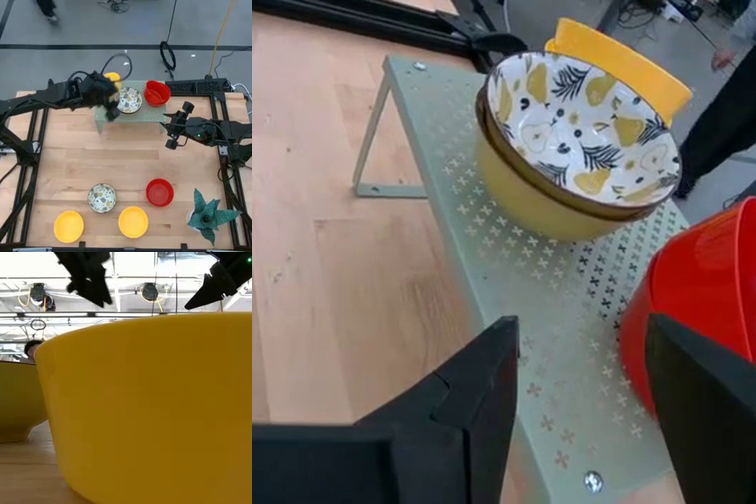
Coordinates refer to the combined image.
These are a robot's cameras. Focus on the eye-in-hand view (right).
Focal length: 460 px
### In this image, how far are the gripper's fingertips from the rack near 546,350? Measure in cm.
12.6 cm.

